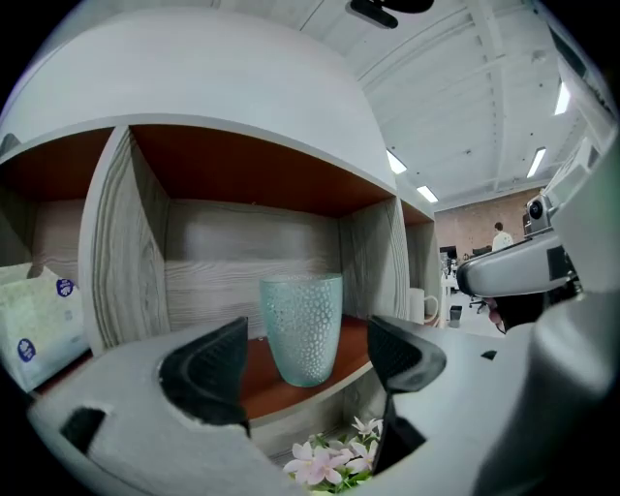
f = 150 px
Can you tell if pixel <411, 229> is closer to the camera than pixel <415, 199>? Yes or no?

yes

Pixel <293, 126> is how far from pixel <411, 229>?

around 16.9 inches

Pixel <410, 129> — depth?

around 60.6 inches

